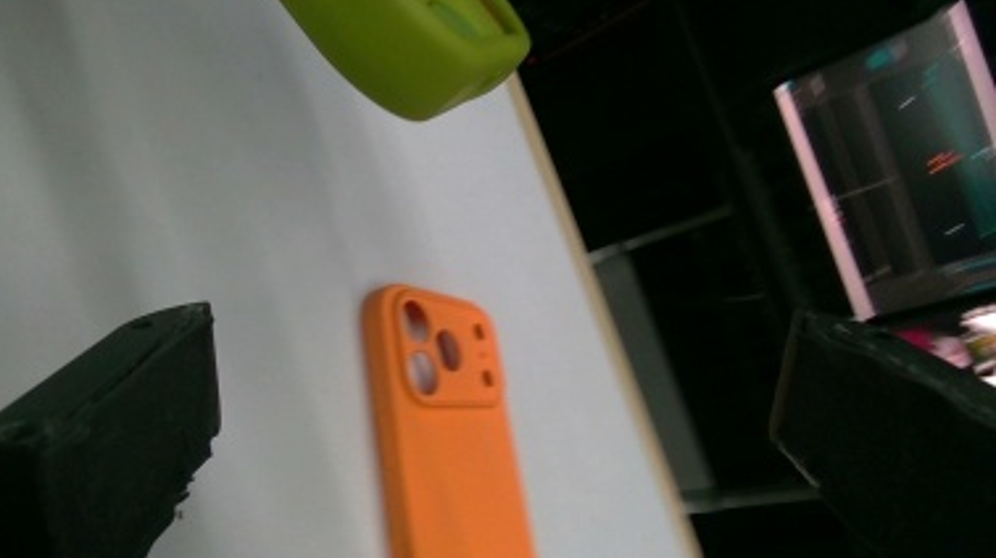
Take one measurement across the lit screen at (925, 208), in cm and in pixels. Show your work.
True size: about 56.6 cm
Edge pixels: (870, 49), (957, 297)
Size in pixels = sqrt((957 - 870)^2 + (297 - 49)^2) = 263 px
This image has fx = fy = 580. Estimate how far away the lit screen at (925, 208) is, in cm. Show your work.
Distance = focal length * true size / size in pixels = 580 * 56.6 / 263 = 124.8 cm
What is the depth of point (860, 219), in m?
1.270
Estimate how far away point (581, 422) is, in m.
0.354
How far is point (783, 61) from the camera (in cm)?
120.1
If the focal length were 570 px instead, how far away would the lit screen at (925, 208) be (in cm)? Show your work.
Distance = focal length * true size / size in pixels = 570 * 56.6 / 263 = 122.7 cm
